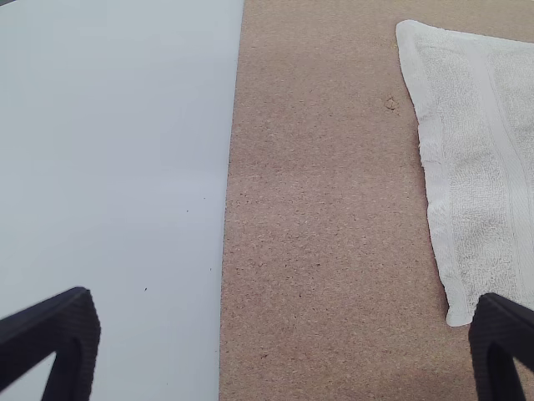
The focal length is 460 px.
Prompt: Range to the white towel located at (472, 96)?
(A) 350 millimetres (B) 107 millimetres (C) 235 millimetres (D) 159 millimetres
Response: (A)

